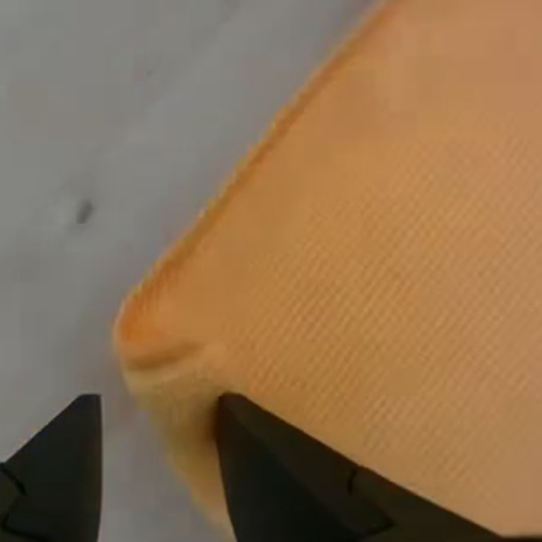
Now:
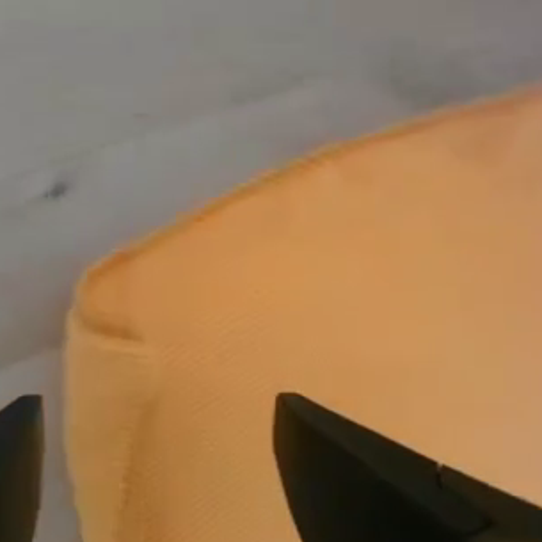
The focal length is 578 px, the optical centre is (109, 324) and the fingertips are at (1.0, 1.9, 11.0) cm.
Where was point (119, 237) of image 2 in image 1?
[163, 240]
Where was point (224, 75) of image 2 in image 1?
out of view
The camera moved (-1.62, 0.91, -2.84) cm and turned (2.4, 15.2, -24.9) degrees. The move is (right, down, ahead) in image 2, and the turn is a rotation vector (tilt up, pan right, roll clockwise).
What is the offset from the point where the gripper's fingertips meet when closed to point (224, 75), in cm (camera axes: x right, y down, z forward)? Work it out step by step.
In image 1: out of view, so can't triangulate
Depth by eye ≈ 16.9 cm
Right of the camera = (x − centre x) × depth ÷ focal length = (224 − 109) × 16.9 ÷ 578 = 3.4 cm
Down from the camera = (y − centre y) × depth ÷ focal length = (75 − 324) × 16.9 ÷ 578 = -7.3 cm
Offset = (right, down, depth) − fingertips = (3.4, -7.3, 16.9) − (1.0, 1.9, 11.0) = (2.4, -9.2, 5.9) cm
If I closed now, would that point be between the fingertips? no
